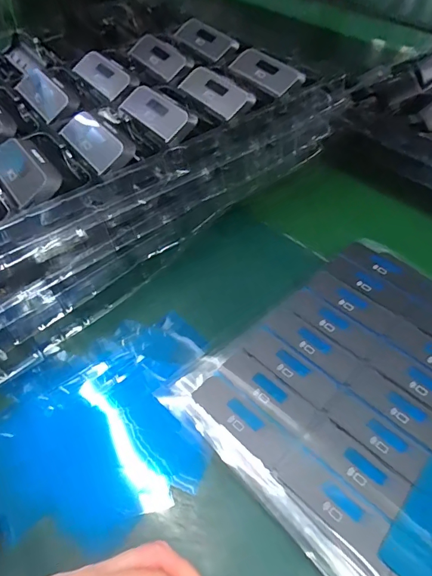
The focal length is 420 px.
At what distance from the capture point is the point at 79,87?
1.302 feet

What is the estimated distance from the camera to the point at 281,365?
301mm

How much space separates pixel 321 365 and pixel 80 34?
439 millimetres

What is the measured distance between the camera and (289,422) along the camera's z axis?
27.6cm

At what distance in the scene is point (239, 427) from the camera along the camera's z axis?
27.4 centimetres

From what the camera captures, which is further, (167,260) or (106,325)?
(167,260)

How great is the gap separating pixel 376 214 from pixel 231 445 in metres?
0.329

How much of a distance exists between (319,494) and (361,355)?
0.104 m

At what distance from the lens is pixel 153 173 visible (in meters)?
0.321

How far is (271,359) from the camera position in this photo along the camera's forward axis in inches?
11.93

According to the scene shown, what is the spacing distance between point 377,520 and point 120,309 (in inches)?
9.39

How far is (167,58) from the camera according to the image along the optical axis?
15.48 inches

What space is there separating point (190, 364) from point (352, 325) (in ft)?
0.423

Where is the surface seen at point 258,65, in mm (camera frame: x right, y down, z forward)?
(39, -204, 383)

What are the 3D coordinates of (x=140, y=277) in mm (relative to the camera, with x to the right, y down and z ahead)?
(-66, -9, 366)

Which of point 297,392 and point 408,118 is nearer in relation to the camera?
point 297,392

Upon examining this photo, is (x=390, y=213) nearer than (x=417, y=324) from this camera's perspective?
No

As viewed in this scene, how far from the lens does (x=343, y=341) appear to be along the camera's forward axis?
31.3cm

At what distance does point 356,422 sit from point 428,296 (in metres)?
0.132

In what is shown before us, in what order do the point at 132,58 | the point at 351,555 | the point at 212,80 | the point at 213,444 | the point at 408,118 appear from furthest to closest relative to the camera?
the point at 408,118 > the point at 132,58 > the point at 212,80 > the point at 213,444 > the point at 351,555

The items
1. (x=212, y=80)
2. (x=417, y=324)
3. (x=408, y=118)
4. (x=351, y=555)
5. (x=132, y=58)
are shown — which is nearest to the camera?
(x=351, y=555)

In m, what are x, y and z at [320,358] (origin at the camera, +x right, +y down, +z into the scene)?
(0.076, 0.051, 0.306)

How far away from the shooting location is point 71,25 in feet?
1.546
